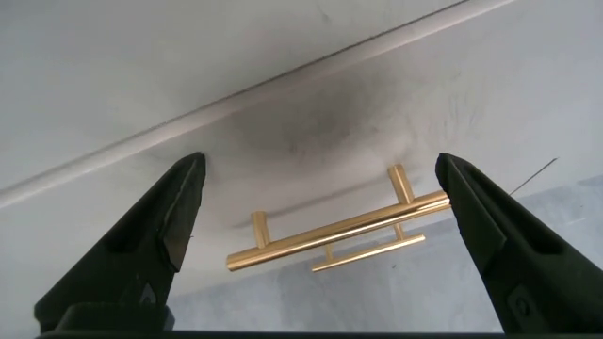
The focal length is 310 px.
the spot at [573, 192] vs the spot at [304, 239] nearer camera ... The spot at [304, 239].
the spot at [241, 80] depth ... 121 mm.
3D dist the spot at [371, 110] to the spot at [341, 130] ... 20 mm.
